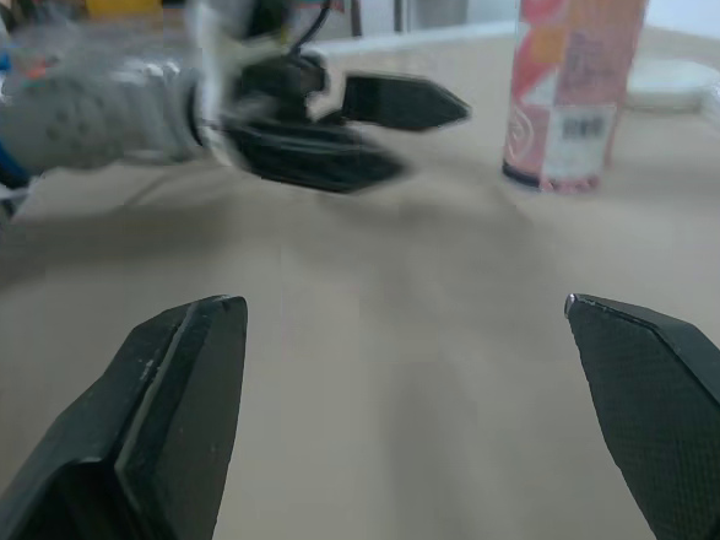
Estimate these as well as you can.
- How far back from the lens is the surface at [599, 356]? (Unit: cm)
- approximately 9 centimetres
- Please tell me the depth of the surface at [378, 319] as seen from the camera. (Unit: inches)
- approximately 8 inches
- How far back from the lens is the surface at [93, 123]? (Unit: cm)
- approximately 27 centimetres
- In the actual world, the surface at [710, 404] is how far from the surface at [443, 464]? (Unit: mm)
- approximately 97 millimetres
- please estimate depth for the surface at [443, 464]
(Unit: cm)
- approximately 15 centimetres
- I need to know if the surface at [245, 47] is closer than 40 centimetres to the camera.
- yes
